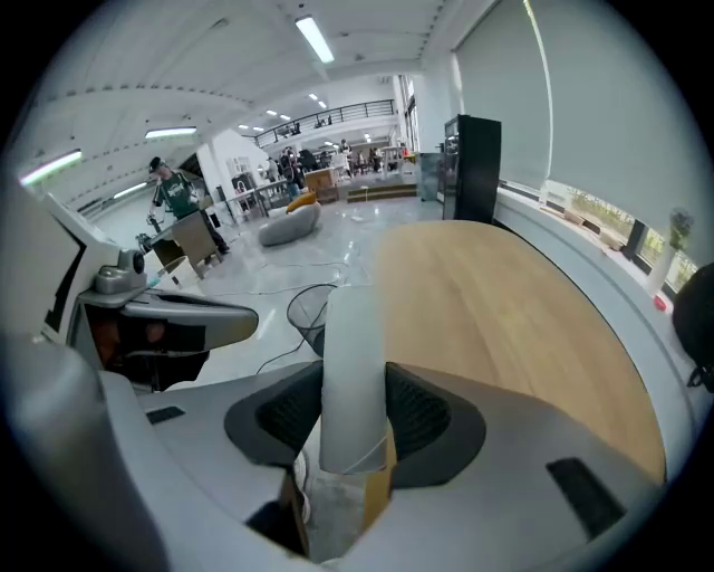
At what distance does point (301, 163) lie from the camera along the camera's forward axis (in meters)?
3.42

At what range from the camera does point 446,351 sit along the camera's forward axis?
0.673ft

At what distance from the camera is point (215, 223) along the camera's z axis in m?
3.41

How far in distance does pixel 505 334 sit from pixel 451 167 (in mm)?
1638

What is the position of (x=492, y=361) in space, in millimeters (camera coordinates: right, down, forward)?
(177, 105, 176)

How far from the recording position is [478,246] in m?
0.41

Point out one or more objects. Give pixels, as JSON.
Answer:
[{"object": "white tube", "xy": [350, 368]}]

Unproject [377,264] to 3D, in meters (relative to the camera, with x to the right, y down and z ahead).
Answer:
(0.047, -0.044, 0.410)

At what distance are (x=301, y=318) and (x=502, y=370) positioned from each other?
0.69 metres

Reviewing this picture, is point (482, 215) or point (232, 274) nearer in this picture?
point (482, 215)

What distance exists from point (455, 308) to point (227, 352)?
3.686ft

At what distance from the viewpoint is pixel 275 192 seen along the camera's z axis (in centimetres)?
374.8

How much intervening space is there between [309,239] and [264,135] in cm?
911.6

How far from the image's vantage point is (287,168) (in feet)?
12.94

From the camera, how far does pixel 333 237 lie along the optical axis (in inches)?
71.82

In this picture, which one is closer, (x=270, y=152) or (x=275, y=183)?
(x=275, y=183)

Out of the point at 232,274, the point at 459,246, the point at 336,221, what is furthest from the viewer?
the point at 336,221

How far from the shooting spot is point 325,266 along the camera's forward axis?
4.415 feet
